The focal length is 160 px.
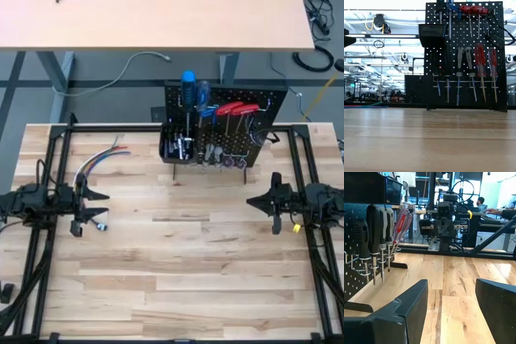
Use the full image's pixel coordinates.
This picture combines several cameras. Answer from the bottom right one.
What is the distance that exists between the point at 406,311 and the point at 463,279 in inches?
19.12

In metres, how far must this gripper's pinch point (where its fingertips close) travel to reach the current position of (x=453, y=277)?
0.444

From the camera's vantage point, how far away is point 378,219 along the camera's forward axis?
1.145ft

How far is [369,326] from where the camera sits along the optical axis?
0.036 meters

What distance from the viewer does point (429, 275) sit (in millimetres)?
547

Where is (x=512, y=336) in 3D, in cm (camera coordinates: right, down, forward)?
(3.6, 3.4, 6.4)

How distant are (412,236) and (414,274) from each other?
7.731 ft

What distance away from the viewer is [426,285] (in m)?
0.093

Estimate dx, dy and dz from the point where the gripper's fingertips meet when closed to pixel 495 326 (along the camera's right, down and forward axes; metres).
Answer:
(0.017, 0.016, -0.030)

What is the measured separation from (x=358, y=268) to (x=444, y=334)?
0.808 ft

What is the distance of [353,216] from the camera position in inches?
13.44

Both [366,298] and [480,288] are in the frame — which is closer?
[480,288]

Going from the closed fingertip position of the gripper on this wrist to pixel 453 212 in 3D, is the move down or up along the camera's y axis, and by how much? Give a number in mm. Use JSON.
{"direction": "up", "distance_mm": 205}

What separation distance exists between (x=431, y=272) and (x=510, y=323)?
1.671 feet

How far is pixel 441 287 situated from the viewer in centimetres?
47.8

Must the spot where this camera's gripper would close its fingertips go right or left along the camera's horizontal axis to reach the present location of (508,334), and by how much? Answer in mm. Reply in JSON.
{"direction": "right", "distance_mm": 18}

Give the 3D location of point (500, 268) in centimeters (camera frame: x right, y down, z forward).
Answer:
(29.8, 4.6, 63.4)

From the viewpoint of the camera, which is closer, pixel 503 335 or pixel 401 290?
pixel 503 335

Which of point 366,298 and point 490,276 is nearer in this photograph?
point 366,298

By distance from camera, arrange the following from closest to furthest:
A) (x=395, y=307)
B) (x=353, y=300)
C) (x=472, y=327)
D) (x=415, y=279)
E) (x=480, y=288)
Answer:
(x=395, y=307) < (x=480, y=288) < (x=472, y=327) < (x=353, y=300) < (x=415, y=279)

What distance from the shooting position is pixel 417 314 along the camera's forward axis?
0.242ft

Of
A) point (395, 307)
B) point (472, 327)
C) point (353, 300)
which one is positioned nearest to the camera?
point (395, 307)

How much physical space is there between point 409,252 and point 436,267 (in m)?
0.214

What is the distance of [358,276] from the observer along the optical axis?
392 millimetres

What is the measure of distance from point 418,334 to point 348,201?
0.247 meters

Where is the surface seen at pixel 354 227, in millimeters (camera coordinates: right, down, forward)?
(-141, -58, 300)

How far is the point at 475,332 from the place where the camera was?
1.015 ft
